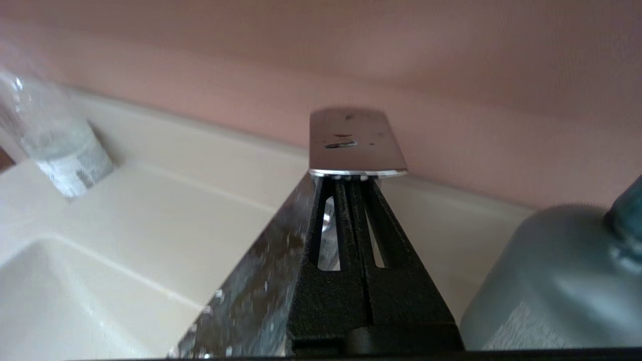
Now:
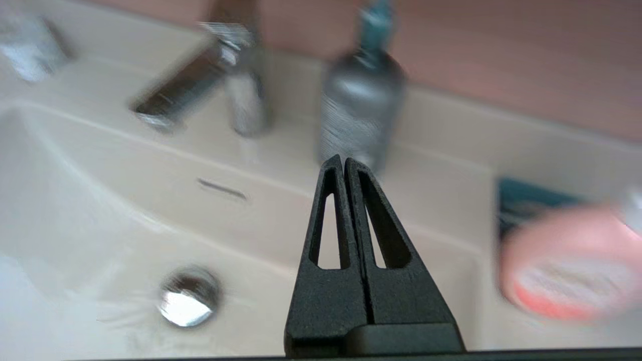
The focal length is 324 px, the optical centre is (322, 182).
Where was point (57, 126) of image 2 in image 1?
[85, 266]
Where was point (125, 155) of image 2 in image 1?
[165, 316]
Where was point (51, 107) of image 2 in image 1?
[81, 240]
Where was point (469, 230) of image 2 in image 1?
out of view
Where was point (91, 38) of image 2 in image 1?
[137, 145]
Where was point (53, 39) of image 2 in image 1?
[98, 144]
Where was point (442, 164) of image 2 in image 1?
out of view
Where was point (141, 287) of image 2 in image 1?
out of view
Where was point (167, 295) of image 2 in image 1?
out of view
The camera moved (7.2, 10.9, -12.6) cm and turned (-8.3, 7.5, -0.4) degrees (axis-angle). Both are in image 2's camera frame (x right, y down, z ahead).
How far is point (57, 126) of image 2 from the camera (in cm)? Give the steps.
Match in image 1: (85, 266)
Lens distortion: small
With the camera's turn undone = (85, 266) rotated by (8.3, -7.5, 0.4) degrees = (20, 222)
Disparity in y = 222 - 126 = 96 px
Pixels from centre = 222 - 182 = 40 px
Depth = (focal length × move down - pixels from centre × move ahead) / disparity = (324 × 10.9 - 40 × (-12.6)) / 96 = (3531.6 - (-504)) / 96 = 4035.6 / 96 = 42.0 cm
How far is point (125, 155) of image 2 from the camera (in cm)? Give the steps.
Match in image 1: (165, 316)
Lens distortion: small
With the camera's turn undone = (165, 316) rotated by (8.3, -7.5, 0.4) degrees = (117, 270)
Disparity in y = 270 - 155 = 115 px
Pixels from centre = 270 - 182 = 88 px
Depth = (focal length × move down - pixels from centre × move ahead) / disparity = (324 × 10.9 - 88 × (-12.6)) / 115 = (3531.6 - (-1108.8)) / 115 = 4640.4 / 115 = 40.4 cm
